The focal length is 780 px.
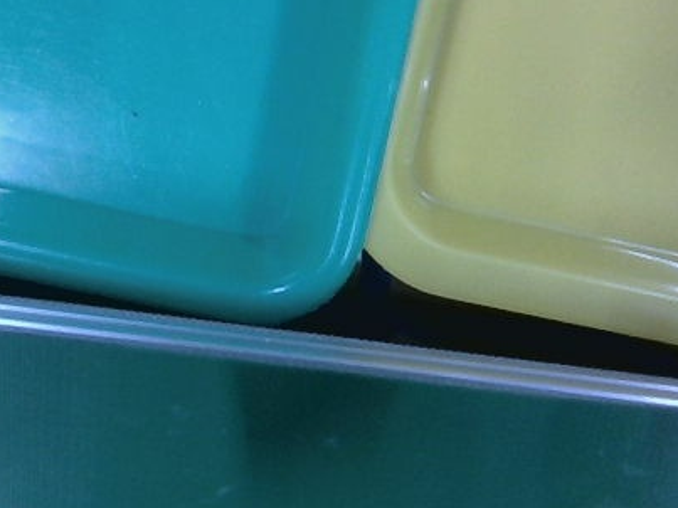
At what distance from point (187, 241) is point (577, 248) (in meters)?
0.116

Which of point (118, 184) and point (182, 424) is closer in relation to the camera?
point (182, 424)

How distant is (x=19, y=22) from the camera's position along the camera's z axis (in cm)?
22.2

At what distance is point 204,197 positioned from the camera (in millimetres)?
231

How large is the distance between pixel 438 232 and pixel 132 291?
0.085 m

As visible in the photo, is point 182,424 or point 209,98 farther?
point 209,98

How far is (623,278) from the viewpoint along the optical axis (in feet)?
0.741

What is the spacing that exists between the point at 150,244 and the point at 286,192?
4.2 cm

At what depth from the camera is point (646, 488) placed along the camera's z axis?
0.610 ft

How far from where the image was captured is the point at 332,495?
180 millimetres

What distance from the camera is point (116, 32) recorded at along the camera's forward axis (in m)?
0.224

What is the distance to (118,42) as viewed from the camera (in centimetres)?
22.4

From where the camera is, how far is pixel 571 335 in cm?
23.1

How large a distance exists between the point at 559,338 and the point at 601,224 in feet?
0.134

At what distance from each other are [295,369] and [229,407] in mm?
17

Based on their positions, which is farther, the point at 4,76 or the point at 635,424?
the point at 4,76

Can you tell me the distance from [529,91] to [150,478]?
0.508 ft

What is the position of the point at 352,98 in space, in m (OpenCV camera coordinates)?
(0.003, -0.041, 0.209)

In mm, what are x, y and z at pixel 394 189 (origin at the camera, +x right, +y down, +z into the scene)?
(15, -17, 213)

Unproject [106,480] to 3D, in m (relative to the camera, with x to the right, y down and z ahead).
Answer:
(-0.053, 0.052, 0.175)

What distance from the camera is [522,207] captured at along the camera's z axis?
0.244 m
